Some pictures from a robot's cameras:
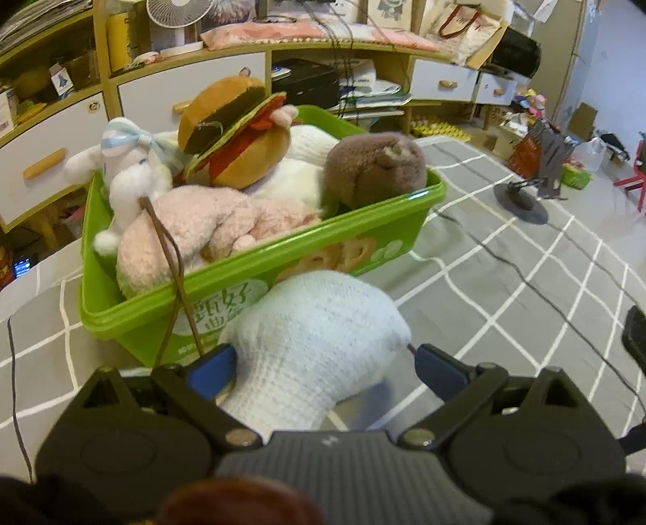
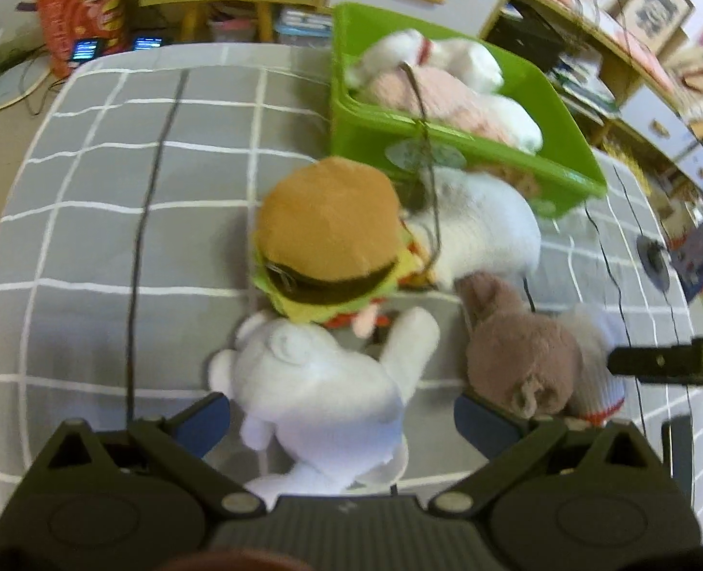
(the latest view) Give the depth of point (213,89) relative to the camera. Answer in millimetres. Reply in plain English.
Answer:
The photo places point (213,89) at a depth of 255 millimetres.
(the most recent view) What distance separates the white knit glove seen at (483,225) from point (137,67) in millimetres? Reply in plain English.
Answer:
From the white knit glove seen at (483,225) to point (137,67) it is 334 millimetres.
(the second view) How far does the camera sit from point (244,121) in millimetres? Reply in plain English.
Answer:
Relative to the camera, point (244,121) sits at a depth of 248 millimetres.
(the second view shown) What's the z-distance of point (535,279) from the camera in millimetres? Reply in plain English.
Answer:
In camera coordinates, point (535,279) has a depth of 260 millimetres.
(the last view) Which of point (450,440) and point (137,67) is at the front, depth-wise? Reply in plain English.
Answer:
In the comparison between point (450,440) and point (137,67), the closer to the camera is point (450,440).
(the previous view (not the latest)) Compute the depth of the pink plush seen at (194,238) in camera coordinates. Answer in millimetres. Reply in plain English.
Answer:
The camera sees the pink plush seen at (194,238) at a depth of 142 millimetres.
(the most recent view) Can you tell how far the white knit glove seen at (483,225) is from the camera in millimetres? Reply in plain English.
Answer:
The distance from the camera to the white knit glove seen at (483,225) is 202 millimetres.
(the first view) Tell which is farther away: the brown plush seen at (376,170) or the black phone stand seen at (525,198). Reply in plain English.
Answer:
Between the black phone stand seen at (525,198) and the brown plush seen at (376,170), the one that lies farther from the camera is the black phone stand.
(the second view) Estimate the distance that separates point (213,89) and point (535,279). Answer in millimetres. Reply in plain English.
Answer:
The 3D distance between point (213,89) and point (535,279) comes to 306 millimetres.
